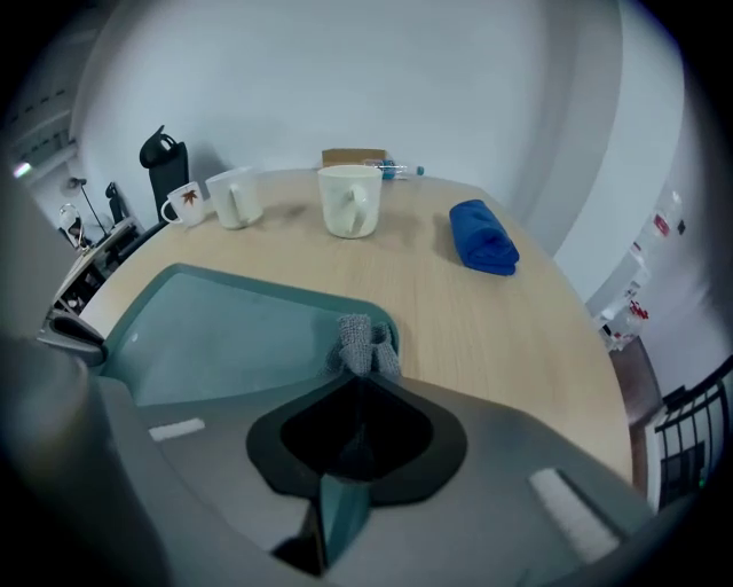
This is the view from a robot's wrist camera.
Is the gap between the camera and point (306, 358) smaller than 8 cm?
no

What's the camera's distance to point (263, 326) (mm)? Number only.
143

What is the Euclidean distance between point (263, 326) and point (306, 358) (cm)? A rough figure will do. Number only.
5

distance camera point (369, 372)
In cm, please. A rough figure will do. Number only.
11

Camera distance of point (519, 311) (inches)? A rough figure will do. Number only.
6

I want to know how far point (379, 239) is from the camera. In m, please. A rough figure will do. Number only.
0.25

